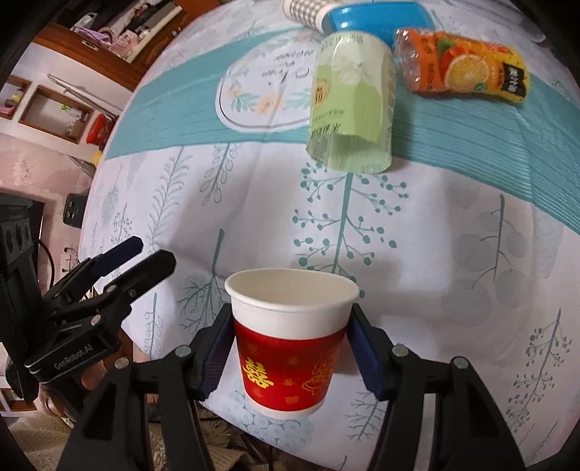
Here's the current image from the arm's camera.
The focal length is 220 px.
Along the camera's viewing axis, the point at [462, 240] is 12.0 cm out.
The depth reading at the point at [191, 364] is 7.1 cm.
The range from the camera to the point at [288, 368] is 8.7 cm.
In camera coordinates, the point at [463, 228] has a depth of 12.0 cm.
